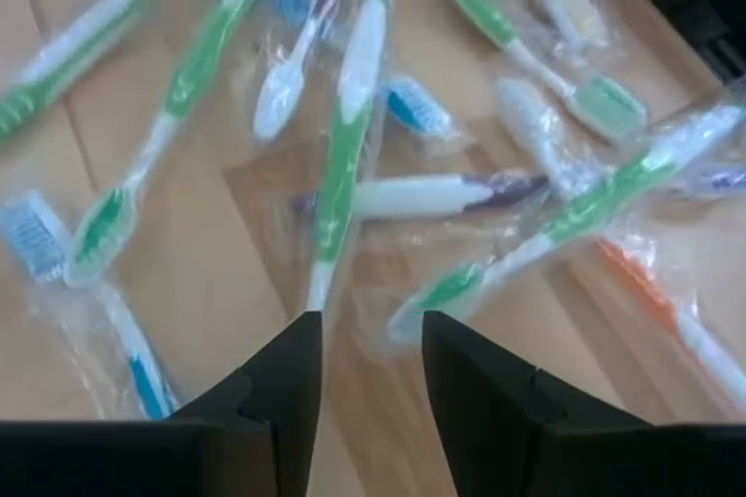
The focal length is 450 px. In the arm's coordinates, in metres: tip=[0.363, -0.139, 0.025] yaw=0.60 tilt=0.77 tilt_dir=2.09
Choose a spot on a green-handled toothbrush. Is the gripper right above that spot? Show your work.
Green-handled toothbrush: pixel (343, 164)
Where the gripper would land: (362, 358)
Offset right in the image: about -0.006 m
Offset up in the image: about 0.064 m
Image right, in the arm's axes = (cos(yaw), sin(yaw)) = (cos(0.60), sin(0.60)) = (0.825, 0.565)
Image up, in the arm's axes = (-sin(yaw), cos(yaw)) = (-0.565, 0.825)
Move = offset right * image right + offset up * image up = -0.006 * (0.825, 0.565) + 0.064 * (-0.565, 0.825) = (-0.041, 0.049) m
Target = tip + move = (0.363, -0.139) + (-0.041, 0.049) = (0.322, -0.090) m
Length of the move = sqrt((-0.041)^2 + 0.049^2) = 0.064 m
Lined up (within 0.02 m)? 0.064 >= 0.02, so no
